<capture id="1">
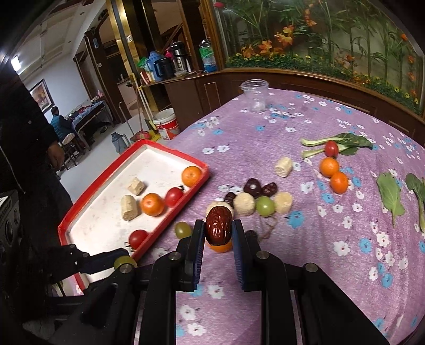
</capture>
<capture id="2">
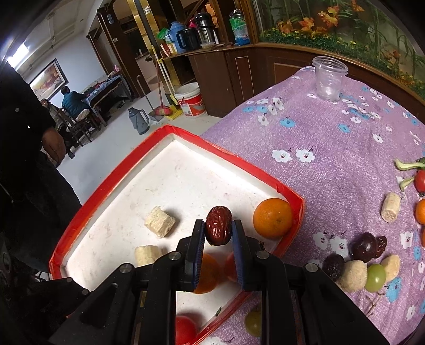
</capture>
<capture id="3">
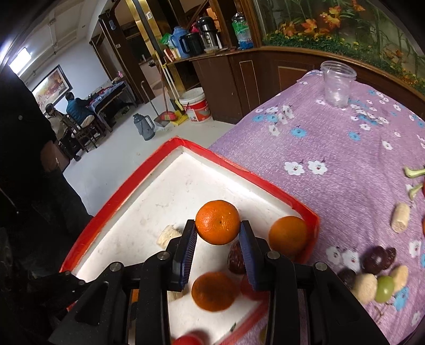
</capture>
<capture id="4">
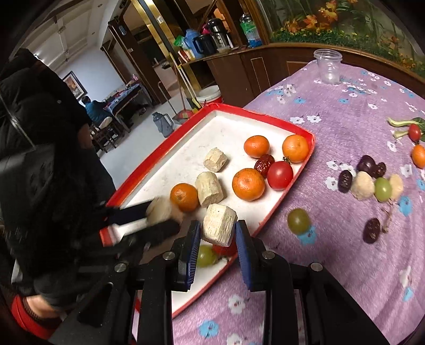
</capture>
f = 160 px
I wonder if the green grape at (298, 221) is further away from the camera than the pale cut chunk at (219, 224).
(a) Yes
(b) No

a

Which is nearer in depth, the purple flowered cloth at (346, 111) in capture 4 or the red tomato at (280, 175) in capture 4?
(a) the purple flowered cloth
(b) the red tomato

b

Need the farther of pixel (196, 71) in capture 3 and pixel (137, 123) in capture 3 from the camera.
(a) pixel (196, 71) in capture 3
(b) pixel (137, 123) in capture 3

b

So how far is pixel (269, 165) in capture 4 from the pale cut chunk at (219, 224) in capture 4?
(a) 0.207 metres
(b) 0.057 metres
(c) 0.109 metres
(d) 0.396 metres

c

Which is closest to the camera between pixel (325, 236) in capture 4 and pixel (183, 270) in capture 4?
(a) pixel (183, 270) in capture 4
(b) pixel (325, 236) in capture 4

a

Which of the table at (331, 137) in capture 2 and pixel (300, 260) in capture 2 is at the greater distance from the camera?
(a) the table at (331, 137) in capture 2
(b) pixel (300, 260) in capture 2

a

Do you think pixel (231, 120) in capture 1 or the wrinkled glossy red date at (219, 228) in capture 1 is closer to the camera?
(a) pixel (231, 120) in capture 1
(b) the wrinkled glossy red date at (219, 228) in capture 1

b

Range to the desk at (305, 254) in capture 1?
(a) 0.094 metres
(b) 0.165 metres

b

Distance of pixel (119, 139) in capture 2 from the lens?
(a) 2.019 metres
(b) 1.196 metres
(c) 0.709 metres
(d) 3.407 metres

a

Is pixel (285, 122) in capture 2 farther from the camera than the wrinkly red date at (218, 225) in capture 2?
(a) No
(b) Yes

b

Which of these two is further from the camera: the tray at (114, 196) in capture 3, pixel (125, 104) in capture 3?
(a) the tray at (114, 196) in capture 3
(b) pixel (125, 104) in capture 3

b

